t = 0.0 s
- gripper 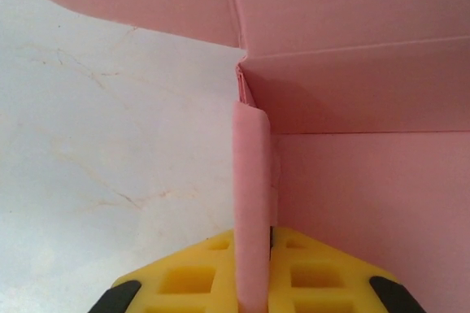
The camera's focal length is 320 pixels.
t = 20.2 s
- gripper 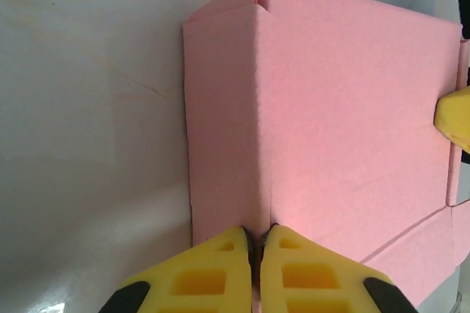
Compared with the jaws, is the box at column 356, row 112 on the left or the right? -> Right
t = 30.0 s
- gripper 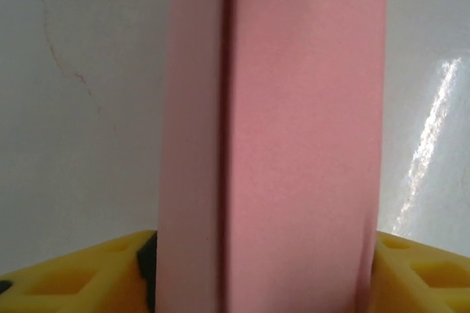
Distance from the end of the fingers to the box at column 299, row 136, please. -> ~4.5cm
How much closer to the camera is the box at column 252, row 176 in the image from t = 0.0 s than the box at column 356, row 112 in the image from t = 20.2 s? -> 5.8cm
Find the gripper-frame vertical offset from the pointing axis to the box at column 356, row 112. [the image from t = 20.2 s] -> Up 2.5cm
